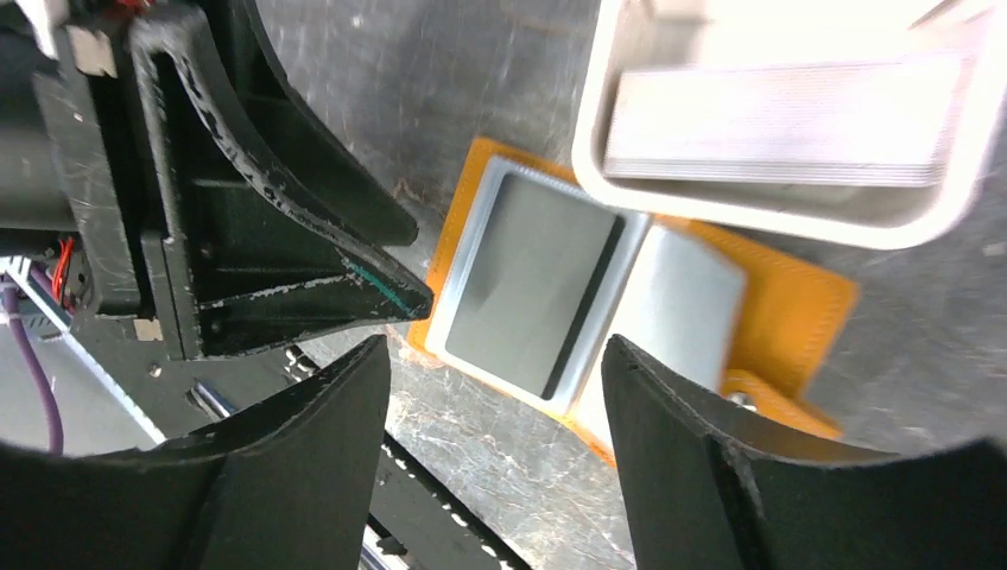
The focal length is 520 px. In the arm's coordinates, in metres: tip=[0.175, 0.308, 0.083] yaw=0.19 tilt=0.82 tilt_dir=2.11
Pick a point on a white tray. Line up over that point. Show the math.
White tray: at (882, 219)
Going straight down, the gripper lands at: (562, 302)
Error right in the image ≈ 0.100 m
Error up in the image ≈ 0.036 m
Image right, in the arm's axes = (cos(yaw), sin(yaw)) = (cos(0.19), sin(0.19)) = (0.982, 0.189)
Image up, in the arm's axes = (-sin(yaw), cos(yaw)) = (-0.189, 0.982)
Move = error right · image right + error up · image up = 0.100 · (0.982, 0.189) + 0.036 · (-0.189, 0.982) = (0.091, 0.054) m
New position = tip + move = (0.175, 0.308) + (0.091, 0.054) = (0.266, 0.362) m
Distance to move = √(0.091² + 0.054²) = 0.106 m
Already lined up (within 0.02 m)? 0.106 ≥ 0.02, so no
